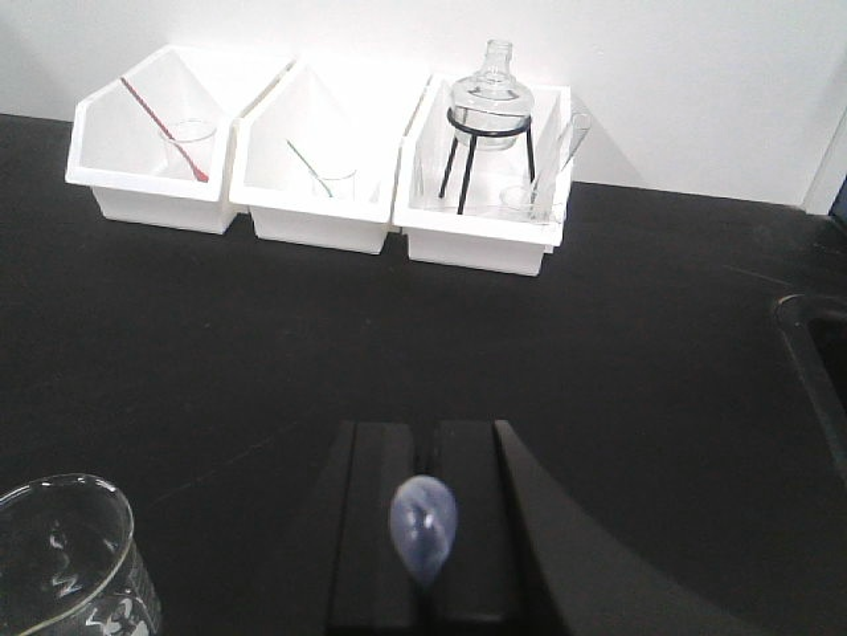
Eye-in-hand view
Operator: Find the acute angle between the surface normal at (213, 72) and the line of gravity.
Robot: 83°
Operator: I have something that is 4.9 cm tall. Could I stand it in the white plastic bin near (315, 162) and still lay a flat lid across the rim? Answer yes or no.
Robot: yes
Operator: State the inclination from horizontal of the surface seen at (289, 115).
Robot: 84°
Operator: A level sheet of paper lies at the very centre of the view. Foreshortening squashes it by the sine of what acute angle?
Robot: 40°
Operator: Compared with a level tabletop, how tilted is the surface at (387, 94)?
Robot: 85°
